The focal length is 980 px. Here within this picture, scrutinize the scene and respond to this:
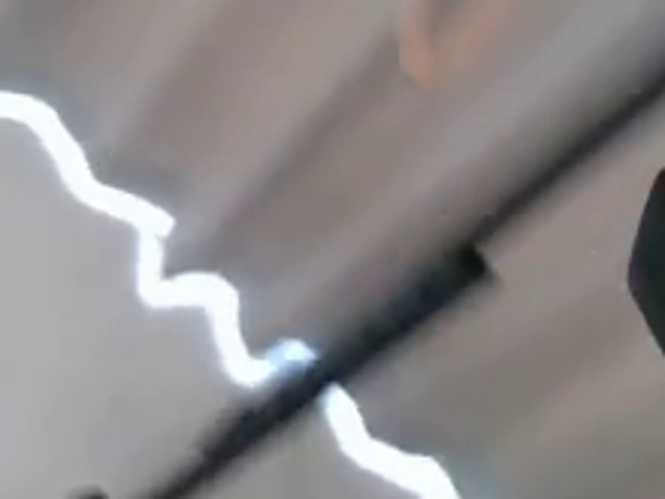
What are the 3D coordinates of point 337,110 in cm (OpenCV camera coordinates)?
(0.1, -18.0, 127.2)

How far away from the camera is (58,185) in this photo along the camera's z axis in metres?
1.45

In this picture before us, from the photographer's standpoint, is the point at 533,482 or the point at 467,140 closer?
the point at 467,140

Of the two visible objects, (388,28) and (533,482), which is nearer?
(388,28)

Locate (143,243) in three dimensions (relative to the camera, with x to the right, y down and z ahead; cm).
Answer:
(-29.6, -0.9, 148.8)

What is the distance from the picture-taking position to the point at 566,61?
1.15 metres

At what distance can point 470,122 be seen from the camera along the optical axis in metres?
1.23

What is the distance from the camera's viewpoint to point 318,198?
4.452 feet

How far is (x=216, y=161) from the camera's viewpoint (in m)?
1.40

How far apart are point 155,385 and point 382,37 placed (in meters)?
0.56

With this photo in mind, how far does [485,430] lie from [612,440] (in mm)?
176

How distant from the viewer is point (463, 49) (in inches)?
46.85

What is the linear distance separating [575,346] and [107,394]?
62.3cm

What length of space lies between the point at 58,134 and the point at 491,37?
0.69 m

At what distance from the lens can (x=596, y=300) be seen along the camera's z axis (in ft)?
4.24

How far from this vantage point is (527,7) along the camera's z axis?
1.14 meters

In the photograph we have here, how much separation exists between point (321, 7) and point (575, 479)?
29.43 inches

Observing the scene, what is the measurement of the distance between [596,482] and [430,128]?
1.846ft

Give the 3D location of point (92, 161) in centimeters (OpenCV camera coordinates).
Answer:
(-37.5, -13.6, 147.3)

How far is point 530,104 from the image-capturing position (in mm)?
1189
